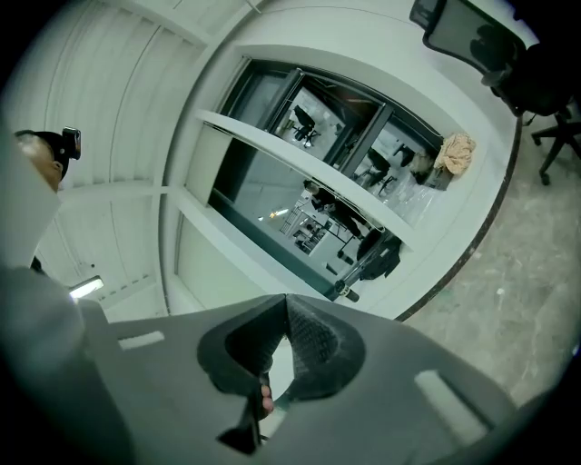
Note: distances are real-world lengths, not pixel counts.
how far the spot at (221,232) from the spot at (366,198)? 109.9 cm
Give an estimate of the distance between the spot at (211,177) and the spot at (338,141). 144.0 cm
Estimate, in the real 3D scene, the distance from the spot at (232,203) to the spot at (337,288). 142.9 cm
